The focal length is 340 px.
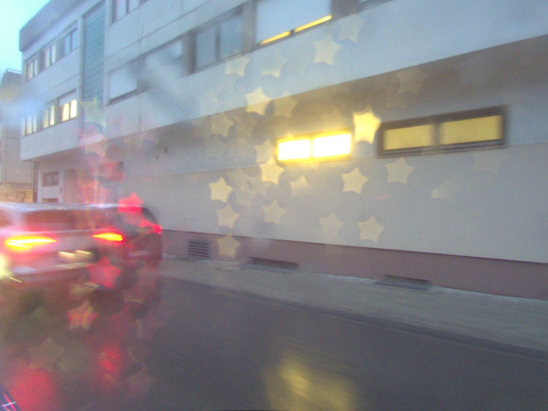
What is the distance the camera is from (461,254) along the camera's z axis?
20.4ft

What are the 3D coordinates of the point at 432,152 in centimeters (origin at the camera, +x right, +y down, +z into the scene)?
(295, -97, 658)

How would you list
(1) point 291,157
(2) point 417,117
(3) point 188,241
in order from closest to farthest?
(2) point 417,117 < (1) point 291,157 < (3) point 188,241

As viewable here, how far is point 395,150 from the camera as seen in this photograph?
702 cm

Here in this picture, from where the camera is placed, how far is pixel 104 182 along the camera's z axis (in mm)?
14316

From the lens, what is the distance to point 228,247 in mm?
9656

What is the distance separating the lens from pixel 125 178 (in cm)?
1314

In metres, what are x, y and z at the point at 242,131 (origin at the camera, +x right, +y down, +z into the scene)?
(-0.87, -2.00, 9.48)

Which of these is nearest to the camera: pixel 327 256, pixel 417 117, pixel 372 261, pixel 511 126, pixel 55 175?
pixel 511 126

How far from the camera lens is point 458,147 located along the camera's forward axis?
6339 mm

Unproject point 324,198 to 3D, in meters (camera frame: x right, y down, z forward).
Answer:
(1.15, -0.16, 7.86)

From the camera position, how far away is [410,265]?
22.1ft

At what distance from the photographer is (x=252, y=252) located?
30.0 ft

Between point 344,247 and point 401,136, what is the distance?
252 centimetres

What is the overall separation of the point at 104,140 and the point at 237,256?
7185 millimetres

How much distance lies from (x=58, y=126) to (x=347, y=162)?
14.0 meters

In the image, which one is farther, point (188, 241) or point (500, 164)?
point (188, 241)

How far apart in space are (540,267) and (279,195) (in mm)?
5136

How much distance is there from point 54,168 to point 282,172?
48.3ft

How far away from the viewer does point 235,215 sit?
9493mm

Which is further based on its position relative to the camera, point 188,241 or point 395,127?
point 188,241

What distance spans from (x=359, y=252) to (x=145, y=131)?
7.65 meters
